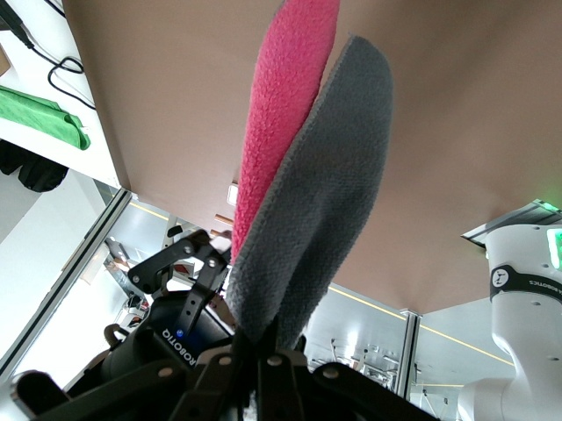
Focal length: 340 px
camera distance: the spot at column 446, row 245 less than the towel located at column 290, row 132? Write 1 for yes and 0 for no.
Answer: 0
Which of the spot at column 68, row 117 and the spot at column 106, row 217 is at the front, depth-wise?
Answer: spot at column 68, row 117
Is it the spot at column 299, row 356 or the spot at column 270, row 143 that's closer to the camera?
Answer: spot at column 299, row 356
how far away is the spot at column 406, row 260 from the camera in this shot
Report lengths in millimeters.
Answer: 959
Let me know the depth of the spot at column 384, row 67. Report lengths in millimeters.
Answer: 171
